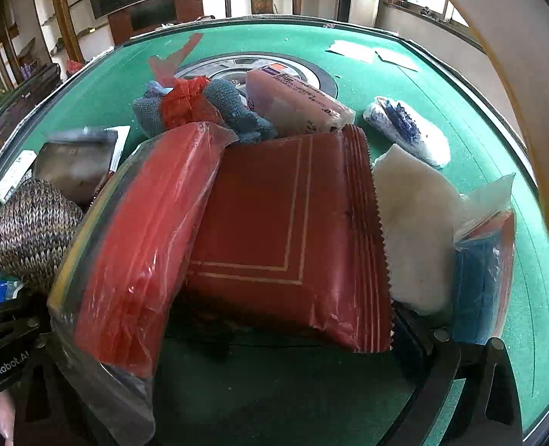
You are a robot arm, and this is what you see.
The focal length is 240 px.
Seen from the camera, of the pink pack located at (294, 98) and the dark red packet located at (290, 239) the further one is the pink pack.
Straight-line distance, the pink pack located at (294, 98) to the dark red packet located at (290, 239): 8.5 centimeters.
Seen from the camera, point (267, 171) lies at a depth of 8.2 centimeters.
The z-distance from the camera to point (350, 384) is 9.2 centimeters.
